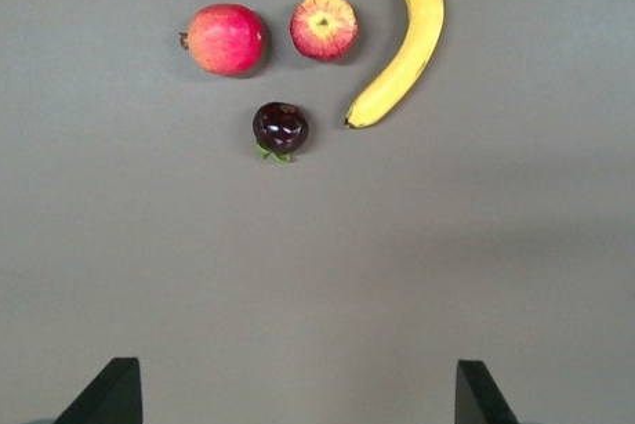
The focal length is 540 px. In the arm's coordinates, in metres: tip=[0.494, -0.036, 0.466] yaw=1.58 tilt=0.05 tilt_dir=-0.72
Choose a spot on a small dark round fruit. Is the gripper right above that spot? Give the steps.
Small dark round fruit: pixel (279, 123)
Spot straight below the gripper: (335, 188)
Gap right in the image: about -0.056 m
Gap up in the image: about 0.078 m
Image right, in the arm's axes = (cos(yaw), sin(yaw)) = (cos(1.58), sin(1.58)) = (-0.009, 1.000)
Image up, in the arm's axes = (-sin(yaw), cos(yaw)) = (-1.000, -0.009)
Move = gap right * image right + gap up * image up = -0.056 * (-0.009, 1.000) + 0.078 * (-1.000, -0.009) = (-0.077, -0.057) m
New position = tip + move = (0.494, -0.036) + (-0.077, -0.057) = (0.417, -0.093) m
Distance to move = sqrt((-0.077)^2 + (-0.057)^2) = 0.096 m
Lined up (within 0.02 m)? 0.096 >= 0.02, so no
